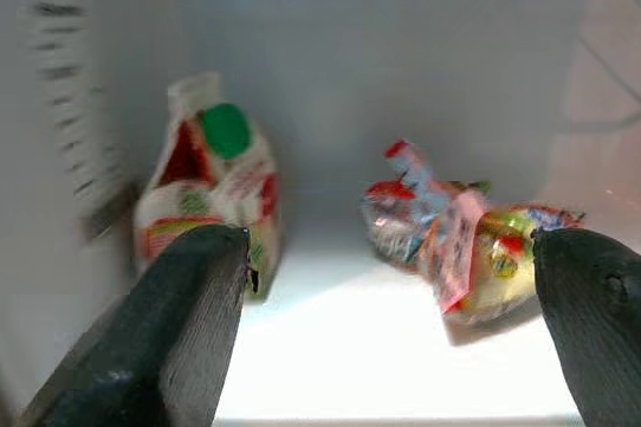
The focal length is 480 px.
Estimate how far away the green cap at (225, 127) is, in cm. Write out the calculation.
Physical span ≈ 3.0 cm
Edges: (214, 105), (238, 154)
Apparent span = sqrt((238 - 214)^2 + (154 - 105)^2) = 55 px
Distance from the camera = focal length * physical span / apparent span = 480 * 3.0 / 55 = 26.2 cm
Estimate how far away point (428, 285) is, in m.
0.285
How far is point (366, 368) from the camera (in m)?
0.237
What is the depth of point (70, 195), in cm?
22.8
